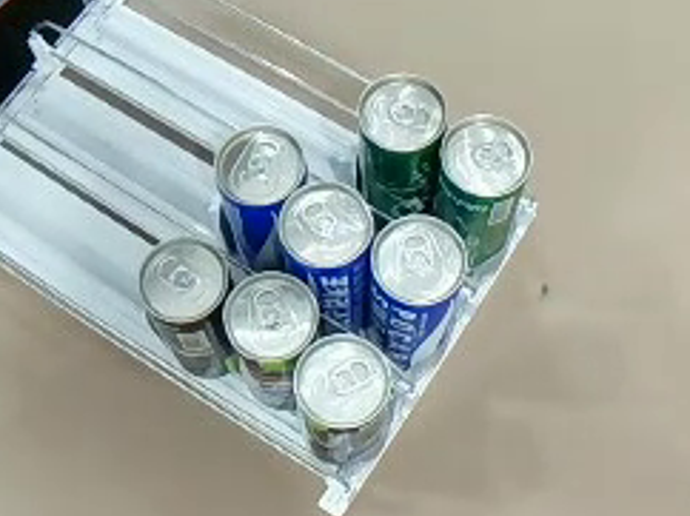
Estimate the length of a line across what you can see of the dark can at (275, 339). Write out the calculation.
True size ≈ 4.3 cm
Opposite edges: (227, 324), (303, 349)
Size in the image = sqrt((303 - 227)^2 + (349 - 324)^2) = 80 px
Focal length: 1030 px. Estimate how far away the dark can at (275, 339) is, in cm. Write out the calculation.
Distance from the camera = focal length * true size / size in the image = 1030 * 4.3 / 80 = 55.4 cm
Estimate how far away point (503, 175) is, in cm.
56.4
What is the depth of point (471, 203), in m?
0.569
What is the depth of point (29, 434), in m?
0.652
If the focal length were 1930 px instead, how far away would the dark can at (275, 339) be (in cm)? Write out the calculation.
Distance from the camera = focal length * true size / size in the image = 1930 * 4.3 / 80 = 103.7 cm
